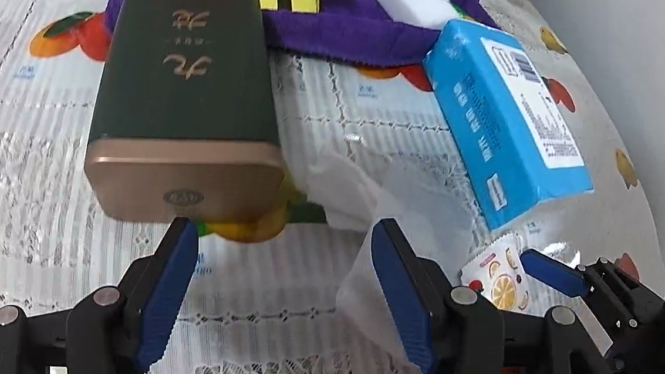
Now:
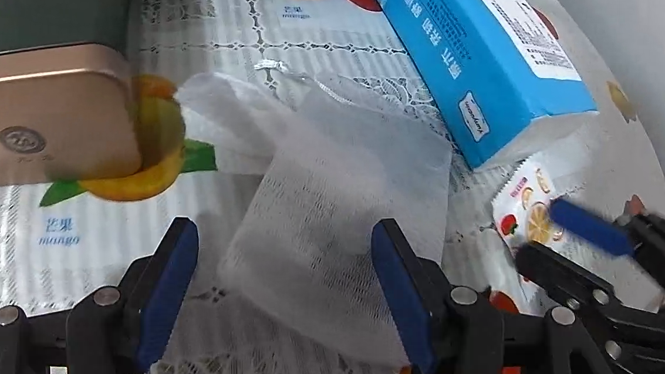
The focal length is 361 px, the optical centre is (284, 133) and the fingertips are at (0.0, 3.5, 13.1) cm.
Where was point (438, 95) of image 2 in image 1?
[471, 170]
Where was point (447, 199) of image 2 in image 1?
[468, 253]
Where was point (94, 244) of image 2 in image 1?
[224, 275]
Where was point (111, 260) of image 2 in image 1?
[238, 288]
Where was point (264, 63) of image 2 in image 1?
[346, 137]
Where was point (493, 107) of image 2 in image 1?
[512, 187]
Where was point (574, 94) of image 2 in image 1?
[576, 178]
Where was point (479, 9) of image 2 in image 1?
[512, 109]
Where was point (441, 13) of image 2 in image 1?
[482, 108]
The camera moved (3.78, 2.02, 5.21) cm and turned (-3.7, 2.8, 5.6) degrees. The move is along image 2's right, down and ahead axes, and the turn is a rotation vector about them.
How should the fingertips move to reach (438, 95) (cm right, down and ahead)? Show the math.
Same point in image 1: (471, 170)
Lens distortion: too large to triangulate
Estimated depth ≈ 18.9 cm
Right of the camera ≈ 8.6 cm
Down from the camera ≈ -2.1 cm
From the fingertips = (right, down, depth) - fingertips = (8.6, -2.1, 18.9) - (0.0, 3.5, 13.1) = (8.6, -5.6, 5.8) cm
Between the fingers? no
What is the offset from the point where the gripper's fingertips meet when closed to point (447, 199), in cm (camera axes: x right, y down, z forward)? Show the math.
Same point in image 1: (468, 253)
Lens distortion: too large to triangulate
Estimated depth ≈ 15.9 cm
Right of the camera ≈ 7.8 cm
Down from the camera ≈ 3.2 cm
From the fingertips = (right, down, depth) - fingertips = (7.8, 3.2, 15.9) - (0.0, 3.5, 13.1) = (7.8, -0.3, 2.8) cm
Between the fingers? no
